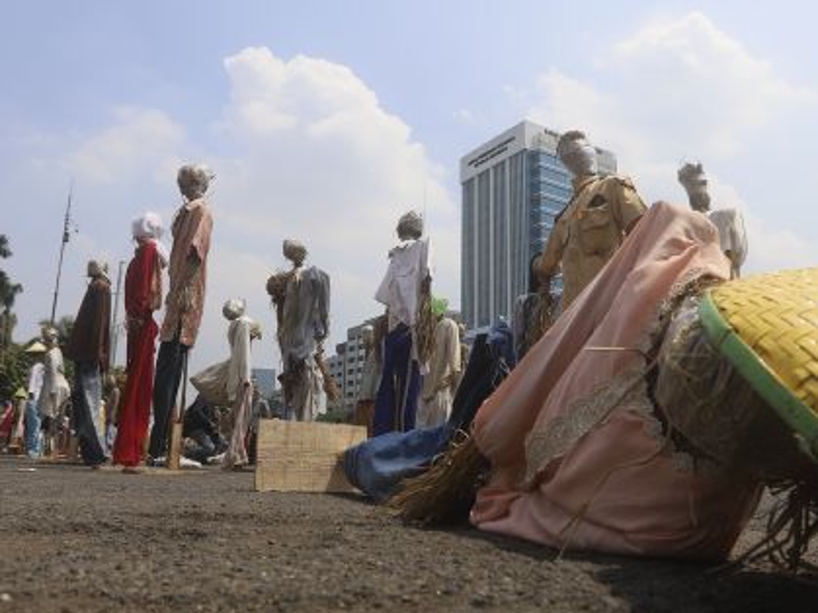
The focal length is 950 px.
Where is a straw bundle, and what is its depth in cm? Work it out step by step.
Pixel: (444, 487)
Endpoints: (403, 520), (481, 453)
Apparent size = √((481 - 403)² + (520 - 453)²) = 103 px
Actual size ≈ 16.0 cm
Distance from the camera = focal length × actual size / apparent size = 950 × 16.0 / 103 = 147.6 cm
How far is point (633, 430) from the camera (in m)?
1.211
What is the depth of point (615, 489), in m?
1.200
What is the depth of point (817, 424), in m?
0.745
